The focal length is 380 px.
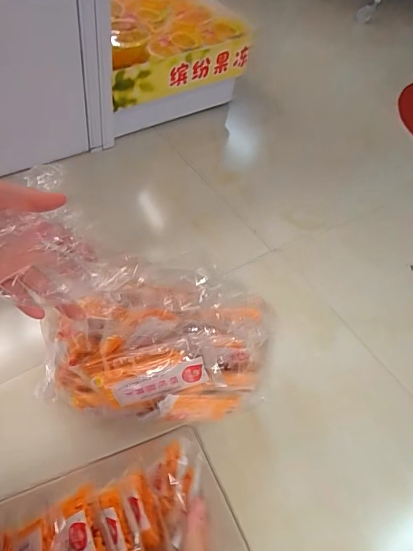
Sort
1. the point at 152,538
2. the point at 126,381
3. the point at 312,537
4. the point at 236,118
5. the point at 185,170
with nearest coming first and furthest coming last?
the point at 152,538
the point at 126,381
the point at 312,537
the point at 185,170
the point at 236,118

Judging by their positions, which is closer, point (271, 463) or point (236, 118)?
point (271, 463)

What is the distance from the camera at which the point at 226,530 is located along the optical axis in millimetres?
484

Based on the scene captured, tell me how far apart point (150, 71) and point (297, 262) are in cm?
49.4

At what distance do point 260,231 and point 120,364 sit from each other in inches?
17.71

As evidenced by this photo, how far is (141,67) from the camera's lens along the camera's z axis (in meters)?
0.780

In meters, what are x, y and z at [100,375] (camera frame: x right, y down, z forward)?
(-0.130, 0.118, 0.439)

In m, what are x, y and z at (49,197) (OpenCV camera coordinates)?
(-0.121, -0.058, 0.274)

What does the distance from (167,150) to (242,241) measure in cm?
31.1

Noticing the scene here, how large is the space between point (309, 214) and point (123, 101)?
46.3 cm

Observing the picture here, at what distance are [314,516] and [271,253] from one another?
0.441 meters

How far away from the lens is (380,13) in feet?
4.577

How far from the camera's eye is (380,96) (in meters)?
1.035

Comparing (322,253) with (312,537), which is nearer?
(312,537)

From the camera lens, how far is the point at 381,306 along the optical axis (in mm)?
772

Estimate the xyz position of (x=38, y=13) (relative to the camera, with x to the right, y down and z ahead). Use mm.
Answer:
(-276, -420, 590)

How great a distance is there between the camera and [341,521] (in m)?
0.540

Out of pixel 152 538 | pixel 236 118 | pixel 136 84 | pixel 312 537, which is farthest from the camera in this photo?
pixel 236 118

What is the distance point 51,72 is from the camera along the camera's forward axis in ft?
2.325

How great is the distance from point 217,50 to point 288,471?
83.0 cm

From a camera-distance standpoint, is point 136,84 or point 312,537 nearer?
point 312,537

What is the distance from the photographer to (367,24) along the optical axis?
55.16 inches

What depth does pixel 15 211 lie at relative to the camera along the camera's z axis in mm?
270
